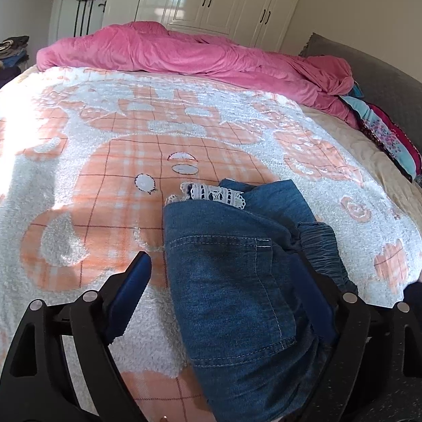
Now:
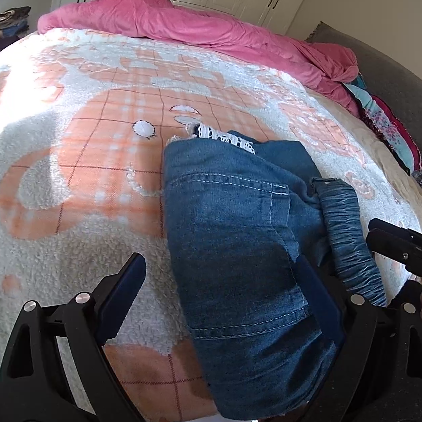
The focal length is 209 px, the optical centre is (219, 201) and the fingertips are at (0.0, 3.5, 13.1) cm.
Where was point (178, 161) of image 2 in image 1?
[175, 223]
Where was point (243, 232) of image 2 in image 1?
[230, 285]
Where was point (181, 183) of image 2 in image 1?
[178, 244]
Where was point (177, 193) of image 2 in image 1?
[176, 254]
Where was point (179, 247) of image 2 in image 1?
[179, 299]
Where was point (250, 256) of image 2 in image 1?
[234, 305]
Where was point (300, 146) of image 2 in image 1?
[291, 184]
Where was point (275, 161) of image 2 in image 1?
[266, 205]
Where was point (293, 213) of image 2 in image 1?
[275, 262]
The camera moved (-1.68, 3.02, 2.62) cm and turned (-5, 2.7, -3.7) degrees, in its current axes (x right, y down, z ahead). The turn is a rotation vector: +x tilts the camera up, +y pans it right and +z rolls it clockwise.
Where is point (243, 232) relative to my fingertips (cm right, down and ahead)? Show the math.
Match in image 1: (230, 285)
Lens distortion: too large to triangulate
Estimated depth ≈ 12.0 cm
Right of the camera = (x − centre x) × depth ÷ focal length = (243 − 219) × 12.0 ÷ 209 = 1.4 cm
Down from the camera = (y − centre y) × depth ÷ focal length = (232 − 201) × 12.0 ÷ 209 = 1.8 cm
From the fingertips = (right, down, depth) − fingertips = (1.4, 1.8, 12.0) − (0.0, 3.5, 13.1) = (1.4, -1.7, -1.1) cm
Is that point where the fingertips would close? no
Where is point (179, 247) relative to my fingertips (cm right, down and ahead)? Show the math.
Match in image 1: (179, 299)
Lens distortion: too large to triangulate
Estimated depth ≈ 11.7 cm
Right of the camera = (x − centre x) × depth ÷ focal length = (179 − 219) × 11.7 ÷ 209 = -2.2 cm
Down from the camera = (y − centre y) × depth ÷ focal length = (247 − 201) × 11.7 ÷ 209 = 2.6 cm
From the fingertips = (right, down, depth) − fingertips = (-2.2, 2.6, 11.7) − (0.0, 3.5, 13.1) = (-2.2, -0.9, -1.4) cm
Is that point where the fingertips would close? maybe
